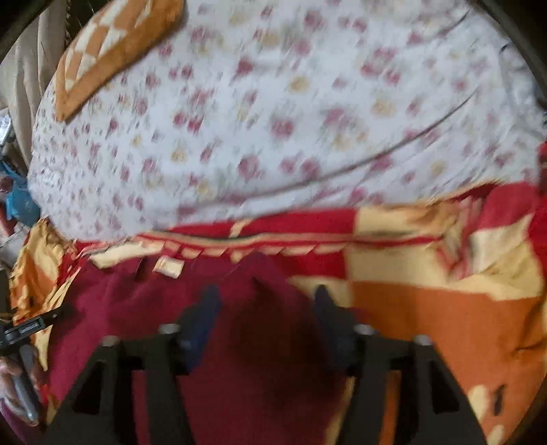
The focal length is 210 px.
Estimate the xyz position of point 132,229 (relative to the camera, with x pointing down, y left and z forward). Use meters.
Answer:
(-0.009, 0.241, 0.327)

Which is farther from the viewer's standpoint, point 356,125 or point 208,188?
point 208,188

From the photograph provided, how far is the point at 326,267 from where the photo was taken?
19.9 centimetres

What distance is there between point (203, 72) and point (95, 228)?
38.8 cm

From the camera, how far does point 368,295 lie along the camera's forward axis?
0.535ft

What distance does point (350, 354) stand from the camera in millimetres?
65

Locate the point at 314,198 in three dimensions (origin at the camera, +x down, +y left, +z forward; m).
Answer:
(-0.042, -0.058, 0.239)

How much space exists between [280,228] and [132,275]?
216mm

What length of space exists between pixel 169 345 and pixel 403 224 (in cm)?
24.0

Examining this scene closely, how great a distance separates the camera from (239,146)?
0.745ft

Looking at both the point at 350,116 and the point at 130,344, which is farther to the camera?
the point at 350,116

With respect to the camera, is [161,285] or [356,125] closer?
[356,125]

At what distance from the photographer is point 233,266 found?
21.7 cm

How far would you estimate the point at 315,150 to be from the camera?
209mm

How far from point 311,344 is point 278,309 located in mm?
38

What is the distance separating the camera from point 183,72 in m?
0.223

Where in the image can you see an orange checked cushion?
(113, 45)

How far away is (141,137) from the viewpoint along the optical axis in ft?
0.864
